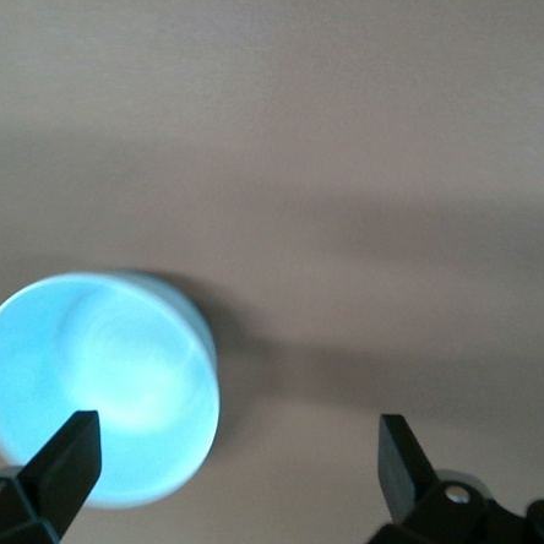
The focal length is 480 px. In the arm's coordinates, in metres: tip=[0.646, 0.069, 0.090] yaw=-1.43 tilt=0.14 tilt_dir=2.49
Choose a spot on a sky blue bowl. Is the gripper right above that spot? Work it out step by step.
Sky blue bowl: at (118, 344)
Where the gripper would land: (268, 330)
Error right in the picture ≈ -0.081 m
Error up in the picture ≈ -0.009 m
Picture right, in the arm's axes = (cos(yaw), sin(yaw)) = (cos(-1.43), sin(-1.43)) = (0.140, -0.990)
Picture up, in the arm's axes = (-sin(yaw), cos(yaw)) = (0.990, 0.140)
Move = error right × picture right + error up × picture up = -0.081 × (0.140, -0.990) + (-0.009) × (0.990, 0.140) = (-0.020, 0.079) m
New position = tip + move = (0.646, 0.069) + (-0.020, 0.079) = (0.626, 0.148) m
Length of the move = √((-0.020)² + 0.079²) = 0.081 m
Lined up (within 0.02 m)? 0.081 ≥ 0.02, so no
